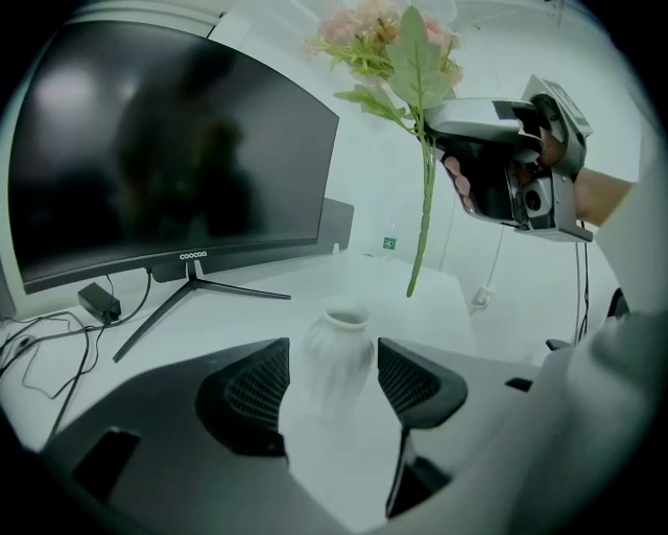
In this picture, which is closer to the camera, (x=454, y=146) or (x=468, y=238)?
(x=454, y=146)

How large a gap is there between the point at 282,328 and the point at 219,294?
17.0 centimetres

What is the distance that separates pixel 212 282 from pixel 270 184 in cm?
23.8

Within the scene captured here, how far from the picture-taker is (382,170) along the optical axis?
0.888m

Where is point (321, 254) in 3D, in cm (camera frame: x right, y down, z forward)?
(-5.6, -5.0, 68.3)

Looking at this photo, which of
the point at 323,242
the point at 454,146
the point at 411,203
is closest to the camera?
the point at 454,146

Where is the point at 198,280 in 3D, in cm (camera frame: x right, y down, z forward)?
(-28.8, 3.2, 27.3)

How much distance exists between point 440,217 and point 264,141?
908 millimetres

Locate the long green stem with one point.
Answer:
[425, 212]

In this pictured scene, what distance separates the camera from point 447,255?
2.573 feet

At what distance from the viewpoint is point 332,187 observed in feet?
2.239

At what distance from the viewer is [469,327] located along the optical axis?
286 mm

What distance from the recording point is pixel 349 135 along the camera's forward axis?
663mm

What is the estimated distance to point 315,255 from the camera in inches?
25.80

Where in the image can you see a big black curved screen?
(158, 158)

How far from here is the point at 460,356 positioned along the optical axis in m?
0.205

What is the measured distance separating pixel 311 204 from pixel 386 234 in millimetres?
504

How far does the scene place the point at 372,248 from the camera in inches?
39.44

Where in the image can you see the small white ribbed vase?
(336, 361)

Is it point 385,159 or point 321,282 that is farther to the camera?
point 385,159
